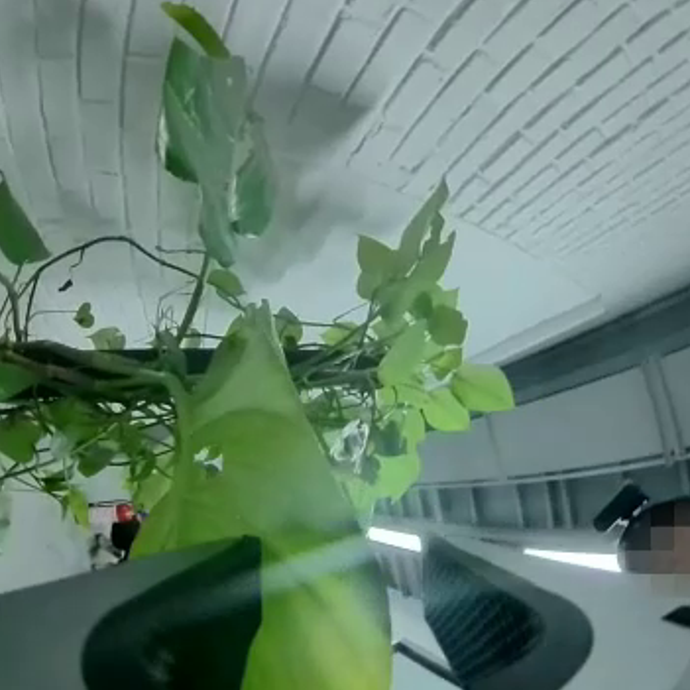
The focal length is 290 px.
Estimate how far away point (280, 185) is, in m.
0.50
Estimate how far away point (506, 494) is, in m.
2.60
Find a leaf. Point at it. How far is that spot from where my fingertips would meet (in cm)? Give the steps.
Where the fingertips would meet: at (365, 525), depth ≈ 11.0 cm
Leaf: at (478, 386), depth ≈ 63.7 cm
Forward = object depth − fingertip depth = 63.7 − 11.0 = 52.7 cm
Right of the fingertips ≈ 29.4 cm
Down from the fingertips ≈ -6.1 cm
Distance = √(forward² + right² + down²) = √(52.7² + 29.4² + (-6.1)²) = 60.7 cm
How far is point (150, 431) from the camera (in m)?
0.43
